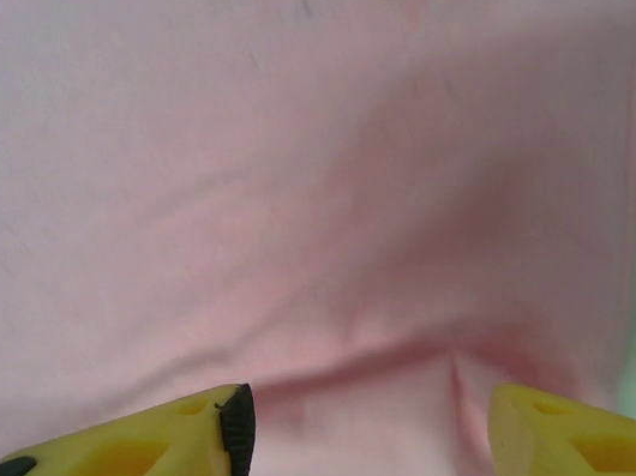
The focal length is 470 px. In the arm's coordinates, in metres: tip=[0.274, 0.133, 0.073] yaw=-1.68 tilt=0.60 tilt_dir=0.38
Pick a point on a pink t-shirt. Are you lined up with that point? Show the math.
Pink t-shirt: pixel (328, 173)
Spot straight below the gripper: (428, 351)
Error right in the image: about -0.035 m
Error up in the image: about 0.060 m
Image right, in the arm's axes = (cos(yaw), sin(yaw)) = (cos(-1.68), sin(-1.68)) = (-0.109, -0.994)
Image up, in the arm's axes = (-sin(yaw), cos(yaw)) = (0.994, -0.109)
Move = error right * image right + error up * image up = -0.035 * (-0.109, -0.994) + 0.060 * (0.994, -0.109) = (0.063, 0.028) m
Target = tip + move = (0.274, 0.133) + (0.063, 0.028) = (0.337, 0.161) m
Length of the move = sqrt(0.063^2 + 0.028^2) = 0.069 m
Lined up (within 0.02 m)? 0.069 >= 0.02, so no
